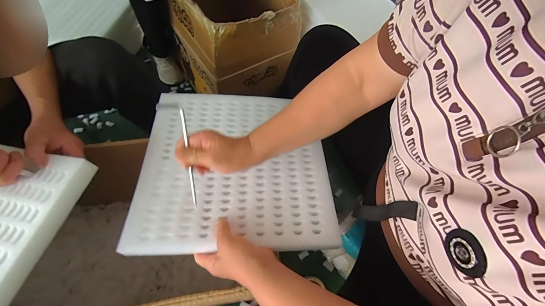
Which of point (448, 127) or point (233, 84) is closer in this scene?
point (448, 127)

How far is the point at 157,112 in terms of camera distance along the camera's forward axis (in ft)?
1.58

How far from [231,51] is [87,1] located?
0.67 metres

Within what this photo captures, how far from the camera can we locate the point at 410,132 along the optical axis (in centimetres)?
24.9

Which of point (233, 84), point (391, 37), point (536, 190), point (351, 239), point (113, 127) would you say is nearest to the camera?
point (536, 190)

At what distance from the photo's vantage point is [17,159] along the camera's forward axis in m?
0.36

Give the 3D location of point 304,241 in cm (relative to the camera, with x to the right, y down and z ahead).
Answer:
(5.1, 14.0, 37.1)

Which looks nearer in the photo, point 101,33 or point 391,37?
point 391,37

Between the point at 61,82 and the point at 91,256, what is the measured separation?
1.337ft

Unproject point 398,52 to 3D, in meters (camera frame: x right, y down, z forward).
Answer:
(0.147, -0.117, 0.273)

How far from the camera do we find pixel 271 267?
0.31m

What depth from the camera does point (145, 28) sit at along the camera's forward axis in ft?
2.82

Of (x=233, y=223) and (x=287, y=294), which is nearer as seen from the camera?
(x=287, y=294)

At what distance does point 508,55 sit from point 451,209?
11.7 cm

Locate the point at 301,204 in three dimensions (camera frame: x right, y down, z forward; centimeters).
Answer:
(5.0, 8.8, 40.3)

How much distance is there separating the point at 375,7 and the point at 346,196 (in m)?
0.70

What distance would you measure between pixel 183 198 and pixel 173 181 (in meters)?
0.04

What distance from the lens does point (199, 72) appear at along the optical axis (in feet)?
2.70

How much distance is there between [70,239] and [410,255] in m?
0.75

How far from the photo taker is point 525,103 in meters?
0.16

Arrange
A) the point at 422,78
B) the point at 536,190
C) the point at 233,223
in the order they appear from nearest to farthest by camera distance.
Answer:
the point at 536,190, the point at 422,78, the point at 233,223

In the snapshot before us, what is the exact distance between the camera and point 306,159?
0.46m

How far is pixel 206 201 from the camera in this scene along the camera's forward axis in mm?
408
